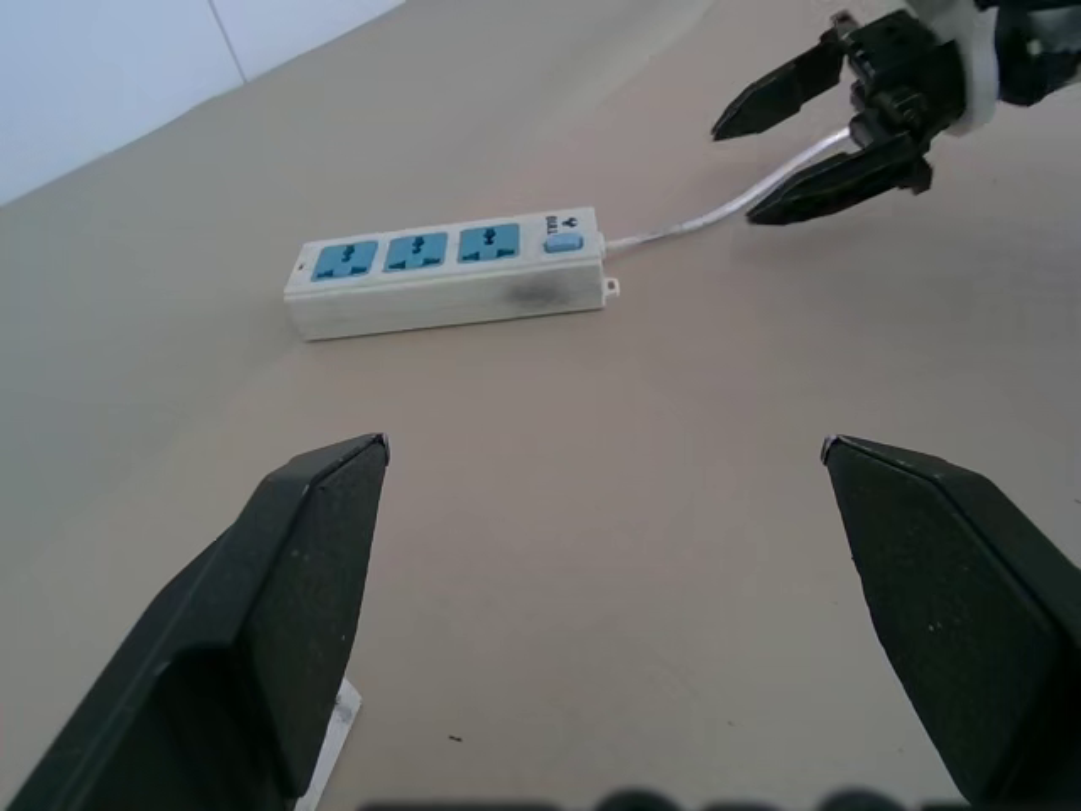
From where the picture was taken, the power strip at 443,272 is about 35.3 centimetres away.
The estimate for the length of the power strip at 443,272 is 17.2 centimetres.
